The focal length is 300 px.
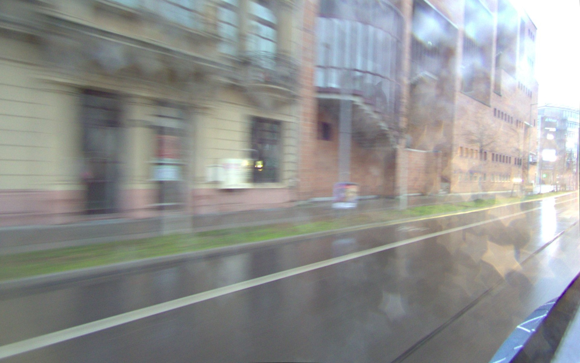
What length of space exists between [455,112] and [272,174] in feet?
60.8

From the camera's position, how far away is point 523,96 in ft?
118

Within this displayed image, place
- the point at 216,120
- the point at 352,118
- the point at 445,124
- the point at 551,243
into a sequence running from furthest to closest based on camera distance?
the point at 445,124 > the point at 352,118 > the point at 216,120 > the point at 551,243

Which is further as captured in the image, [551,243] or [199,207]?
[199,207]

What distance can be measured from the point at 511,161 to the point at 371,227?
3311cm

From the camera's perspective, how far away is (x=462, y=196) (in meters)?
22.0

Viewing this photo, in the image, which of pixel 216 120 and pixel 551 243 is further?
pixel 216 120

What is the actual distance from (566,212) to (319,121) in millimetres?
12669

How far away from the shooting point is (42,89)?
737 cm

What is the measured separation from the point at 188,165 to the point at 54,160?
3678 mm

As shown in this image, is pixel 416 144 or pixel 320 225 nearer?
pixel 320 225

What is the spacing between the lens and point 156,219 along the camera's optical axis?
8.54 m

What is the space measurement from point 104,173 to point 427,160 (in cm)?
2149

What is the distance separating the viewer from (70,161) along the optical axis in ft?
25.7

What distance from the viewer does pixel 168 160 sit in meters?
9.89

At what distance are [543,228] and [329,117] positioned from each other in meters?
9.82

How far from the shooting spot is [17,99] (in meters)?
7.06

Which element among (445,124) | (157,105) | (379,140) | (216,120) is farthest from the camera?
(445,124)

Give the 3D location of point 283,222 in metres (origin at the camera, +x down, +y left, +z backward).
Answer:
(1.30, 0.07, -9.11)

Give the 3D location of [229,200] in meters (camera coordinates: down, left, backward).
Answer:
(0.75, 2.02, -10.66)

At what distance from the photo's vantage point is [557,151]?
38.2 meters

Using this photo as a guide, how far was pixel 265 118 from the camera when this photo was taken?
1215 cm

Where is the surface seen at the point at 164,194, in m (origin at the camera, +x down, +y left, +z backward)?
(0.52, 3.98, -9.78)
